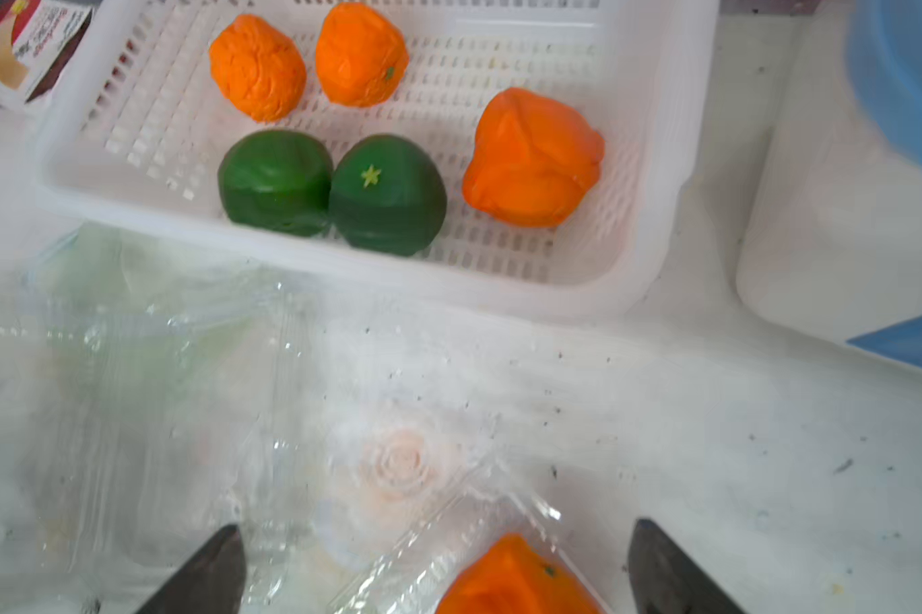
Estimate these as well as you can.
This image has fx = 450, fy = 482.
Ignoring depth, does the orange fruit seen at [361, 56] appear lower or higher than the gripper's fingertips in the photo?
Higher.
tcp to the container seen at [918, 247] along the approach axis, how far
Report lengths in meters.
0.061 m.
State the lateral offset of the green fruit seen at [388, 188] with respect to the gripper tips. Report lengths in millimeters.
27 mm left.
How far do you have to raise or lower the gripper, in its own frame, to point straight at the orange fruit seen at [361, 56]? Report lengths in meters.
0.078 m up.
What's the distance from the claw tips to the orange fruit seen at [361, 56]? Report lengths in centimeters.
29.2 cm.
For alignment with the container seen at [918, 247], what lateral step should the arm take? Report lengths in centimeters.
14.0 cm right.
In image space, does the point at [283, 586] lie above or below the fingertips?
Below.
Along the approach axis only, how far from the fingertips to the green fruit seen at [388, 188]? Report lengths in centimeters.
18.7 cm.
